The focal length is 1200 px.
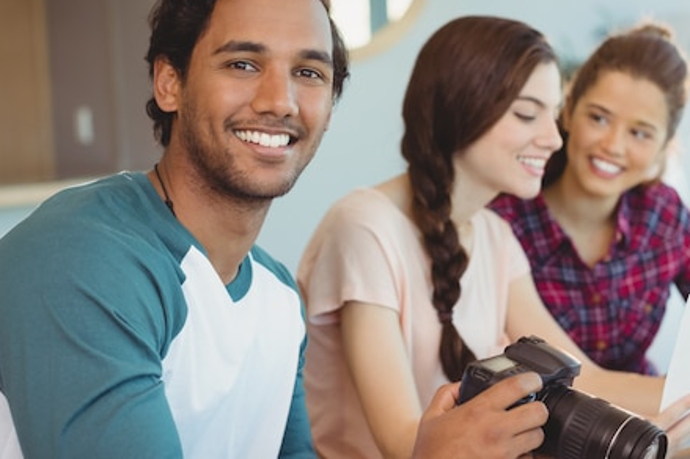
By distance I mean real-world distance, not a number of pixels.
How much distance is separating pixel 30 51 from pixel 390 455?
274cm

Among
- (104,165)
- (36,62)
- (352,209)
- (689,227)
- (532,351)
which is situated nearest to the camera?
(532,351)

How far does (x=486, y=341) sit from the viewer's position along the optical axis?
1.93 metres

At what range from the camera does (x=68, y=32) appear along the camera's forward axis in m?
3.70

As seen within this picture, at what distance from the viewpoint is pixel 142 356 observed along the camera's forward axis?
1080 mm

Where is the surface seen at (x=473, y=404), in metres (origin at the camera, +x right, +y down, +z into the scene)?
(0.12, 0.17, 1.13)

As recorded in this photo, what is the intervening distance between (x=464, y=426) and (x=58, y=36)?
9.75 ft

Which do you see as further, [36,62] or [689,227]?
[36,62]

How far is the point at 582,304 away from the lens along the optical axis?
2.25 metres

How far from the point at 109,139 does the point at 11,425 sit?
227cm

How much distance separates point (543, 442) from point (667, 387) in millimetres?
244

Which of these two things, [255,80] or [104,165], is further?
[104,165]

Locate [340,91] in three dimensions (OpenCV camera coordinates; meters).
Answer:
(-0.01, -0.18, 1.54)

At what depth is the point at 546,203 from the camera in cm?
230

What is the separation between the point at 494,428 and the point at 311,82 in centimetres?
46

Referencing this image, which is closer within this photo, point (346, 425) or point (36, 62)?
point (346, 425)

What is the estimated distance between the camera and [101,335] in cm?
105

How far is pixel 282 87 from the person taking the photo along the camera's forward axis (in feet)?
4.24

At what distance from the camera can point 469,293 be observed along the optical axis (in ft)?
6.34

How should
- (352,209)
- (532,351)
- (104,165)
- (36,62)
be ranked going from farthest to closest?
(36,62), (104,165), (352,209), (532,351)

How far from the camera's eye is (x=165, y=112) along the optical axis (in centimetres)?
140

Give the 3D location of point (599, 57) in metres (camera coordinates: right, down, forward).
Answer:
(0.49, -0.33, 2.32)

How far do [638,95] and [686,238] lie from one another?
320 mm
